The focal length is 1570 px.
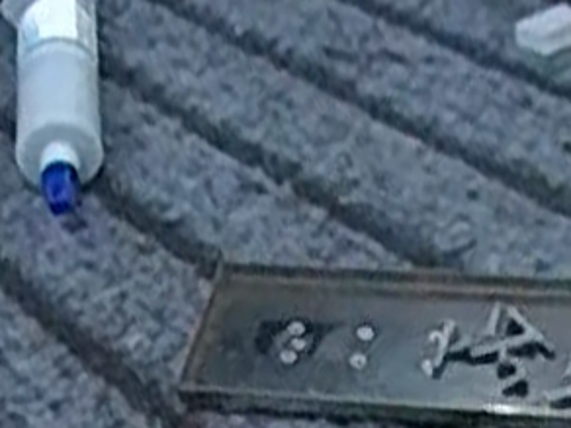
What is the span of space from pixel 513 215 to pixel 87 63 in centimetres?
11.6

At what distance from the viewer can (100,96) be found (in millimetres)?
399

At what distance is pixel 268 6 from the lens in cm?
44.5

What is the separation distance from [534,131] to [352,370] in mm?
96

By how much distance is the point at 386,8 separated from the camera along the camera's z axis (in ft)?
1.447

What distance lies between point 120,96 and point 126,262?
0.072 m

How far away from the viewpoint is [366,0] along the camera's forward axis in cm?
44.5

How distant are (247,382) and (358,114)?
10.7cm

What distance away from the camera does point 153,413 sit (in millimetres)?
305

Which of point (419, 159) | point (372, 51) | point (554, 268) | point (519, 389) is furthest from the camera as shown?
point (372, 51)

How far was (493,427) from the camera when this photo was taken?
0.292m

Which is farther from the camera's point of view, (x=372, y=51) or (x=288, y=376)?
(x=372, y=51)

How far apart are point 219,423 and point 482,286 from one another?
0.063 m

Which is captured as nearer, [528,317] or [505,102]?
[528,317]

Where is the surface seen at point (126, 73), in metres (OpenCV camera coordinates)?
(-0.043, -0.038, 0.419)

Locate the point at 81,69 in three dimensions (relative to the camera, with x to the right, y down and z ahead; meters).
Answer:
(-0.051, -0.036, 0.391)

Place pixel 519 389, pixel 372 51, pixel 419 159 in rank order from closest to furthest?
1. pixel 519 389
2. pixel 419 159
3. pixel 372 51

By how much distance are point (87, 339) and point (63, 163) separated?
2.18 inches

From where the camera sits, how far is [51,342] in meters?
0.327

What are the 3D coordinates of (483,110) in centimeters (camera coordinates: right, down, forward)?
(4.7, -2.5, 38.8)

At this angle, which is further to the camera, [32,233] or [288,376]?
[32,233]

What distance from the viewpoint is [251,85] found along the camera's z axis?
414 millimetres

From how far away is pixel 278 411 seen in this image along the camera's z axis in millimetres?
301
